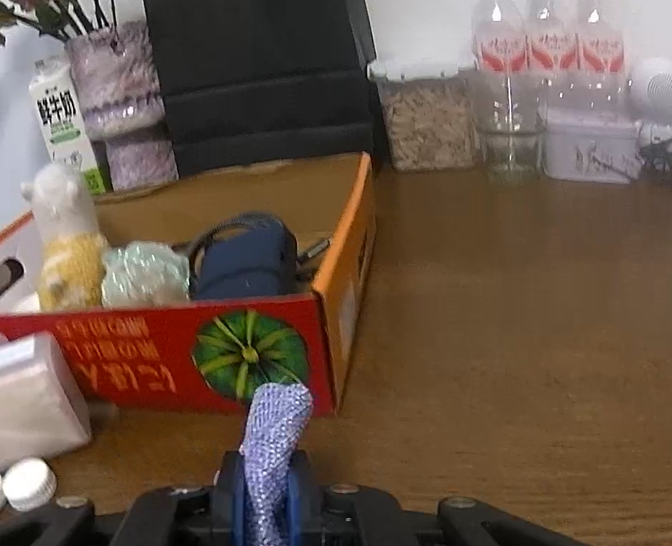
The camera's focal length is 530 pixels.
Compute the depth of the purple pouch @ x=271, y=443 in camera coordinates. 5 in
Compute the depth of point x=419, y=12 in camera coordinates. 24 in
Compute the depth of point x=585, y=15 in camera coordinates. 21 in
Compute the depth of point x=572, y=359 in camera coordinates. 11 in
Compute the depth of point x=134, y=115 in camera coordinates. 25 in
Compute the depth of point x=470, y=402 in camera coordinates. 10 in
